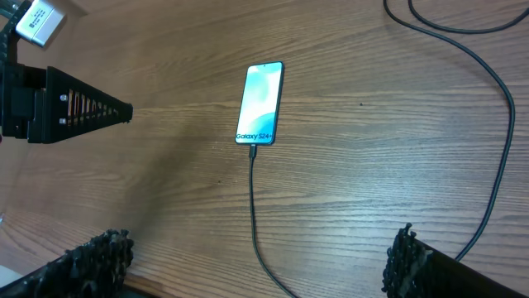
jaw tip to the phone at x=263, y=85 distance: 42.3cm
